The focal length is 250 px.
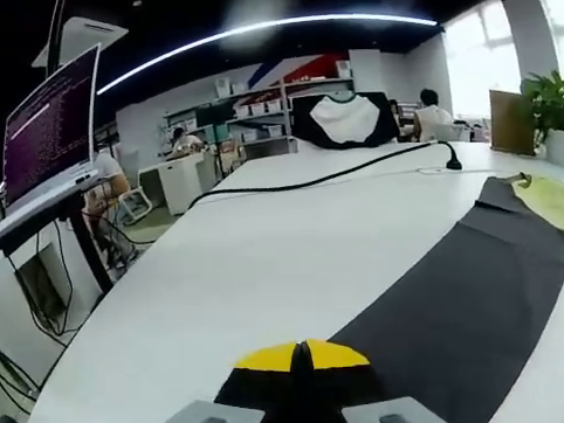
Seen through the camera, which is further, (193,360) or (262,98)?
(262,98)

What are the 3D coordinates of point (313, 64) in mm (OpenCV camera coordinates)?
(580, -3137, 4541)

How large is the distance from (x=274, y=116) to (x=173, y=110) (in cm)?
244.2

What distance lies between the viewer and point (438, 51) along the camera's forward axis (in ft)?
10.03

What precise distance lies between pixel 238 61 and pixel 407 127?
3835 millimetres

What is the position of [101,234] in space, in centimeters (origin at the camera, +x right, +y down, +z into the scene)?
(-141.1, 13.7, 152.8)

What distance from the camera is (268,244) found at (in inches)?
9.52

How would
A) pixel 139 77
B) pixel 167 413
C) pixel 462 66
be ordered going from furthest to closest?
1. pixel 139 77
2. pixel 462 66
3. pixel 167 413

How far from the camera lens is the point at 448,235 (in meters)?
0.19

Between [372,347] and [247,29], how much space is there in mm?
4058

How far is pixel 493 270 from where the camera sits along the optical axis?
0.13 m

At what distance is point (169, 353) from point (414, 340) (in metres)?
0.14

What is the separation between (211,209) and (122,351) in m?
0.29

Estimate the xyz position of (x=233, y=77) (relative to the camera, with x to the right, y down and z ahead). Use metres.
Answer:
(-1.110, -2.943, 4.769)

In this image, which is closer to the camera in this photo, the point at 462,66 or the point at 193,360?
the point at 193,360

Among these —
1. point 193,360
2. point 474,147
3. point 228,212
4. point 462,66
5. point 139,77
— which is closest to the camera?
point 193,360

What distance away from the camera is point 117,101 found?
468.7 centimetres

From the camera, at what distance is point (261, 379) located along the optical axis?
2.71 inches

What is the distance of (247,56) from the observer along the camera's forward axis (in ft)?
14.59

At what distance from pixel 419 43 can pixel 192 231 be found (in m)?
5.55

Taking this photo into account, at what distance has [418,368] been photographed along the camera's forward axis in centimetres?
8.3

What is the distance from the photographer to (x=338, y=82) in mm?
4475

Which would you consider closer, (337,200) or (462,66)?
(337,200)
